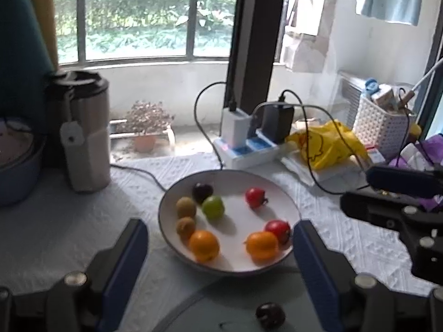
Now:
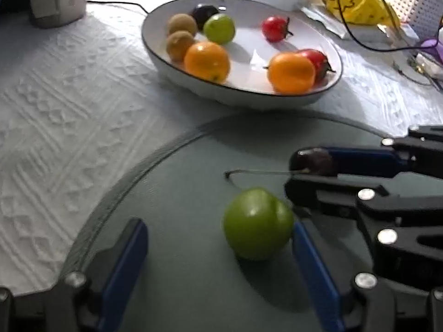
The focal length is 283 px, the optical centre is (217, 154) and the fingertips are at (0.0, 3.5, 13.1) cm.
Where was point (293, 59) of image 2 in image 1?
[262, 237]
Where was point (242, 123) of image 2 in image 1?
[230, 284]
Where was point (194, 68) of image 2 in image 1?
[195, 253]
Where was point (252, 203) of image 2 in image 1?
out of view
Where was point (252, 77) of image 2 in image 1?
[237, 248]
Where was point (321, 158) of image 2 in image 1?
[275, 311]
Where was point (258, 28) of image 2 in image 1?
[242, 195]
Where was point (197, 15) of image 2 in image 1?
[196, 193]
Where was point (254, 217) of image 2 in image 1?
out of view
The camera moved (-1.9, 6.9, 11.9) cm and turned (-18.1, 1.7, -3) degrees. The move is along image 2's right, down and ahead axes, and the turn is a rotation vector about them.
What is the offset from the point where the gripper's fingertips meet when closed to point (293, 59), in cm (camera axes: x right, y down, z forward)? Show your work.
In image 1: (262, 237)
Lens distortion: too large to triangulate
Depth ≈ 19.8 cm
Right of the camera ≈ 5.7 cm
Down from the camera ≈ -7.1 cm
Offset = (right, down, depth) - fingertips = (5.7, -7.1, 19.8) - (0.0, 3.5, 13.1) = (5.7, -10.6, 6.7) cm
Would closing now pinch that exact spot? no
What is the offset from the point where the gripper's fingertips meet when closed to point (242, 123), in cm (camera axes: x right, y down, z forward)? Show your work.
In image 1: (230, 284)
Lens distortion: too large to triangulate
Depth ≈ 19.3 cm
Right of the camera = (x - centre x) · depth / focal length = (242 - 217) · 19.3 / 283 = 1.7 cm
Down from the camera = (y - centre y) · depth / focal length = (123 - 154) · 19.3 / 283 = -2.1 cm
Offset = (right, down, depth) - fingertips = (1.7, -2.1, 19.3) - (0.0, 3.5, 13.1) = (1.7, -5.6, 6.2) cm
Would closing now pinch that exact spot? no
